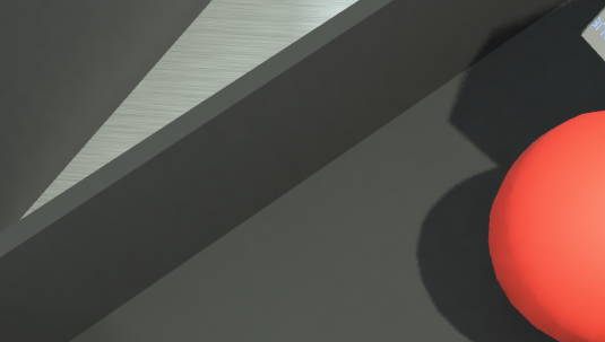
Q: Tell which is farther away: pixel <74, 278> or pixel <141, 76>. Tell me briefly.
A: Of pixel <74, 278> and pixel <141, 76>, the more distant from the viewpoint is pixel <141, 76>.
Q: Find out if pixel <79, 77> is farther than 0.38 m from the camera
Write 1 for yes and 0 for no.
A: 1
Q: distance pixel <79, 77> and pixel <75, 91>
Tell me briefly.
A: The segment joining pixel <79, 77> and pixel <75, 91> has a length of 0.006 m.
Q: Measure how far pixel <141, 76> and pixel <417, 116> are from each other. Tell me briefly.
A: The real-world distance between pixel <141, 76> and pixel <417, 116> is approximately 0.112 m.
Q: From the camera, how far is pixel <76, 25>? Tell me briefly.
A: Relative to the camera, pixel <76, 25> sits at a depth of 0.480 m.
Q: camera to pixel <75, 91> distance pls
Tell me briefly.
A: The camera sees pixel <75, 91> at a depth of 0.501 m.
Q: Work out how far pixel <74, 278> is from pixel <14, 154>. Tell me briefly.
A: Pixel <74, 278> and pixel <14, 154> sit about 0.061 m from each other.
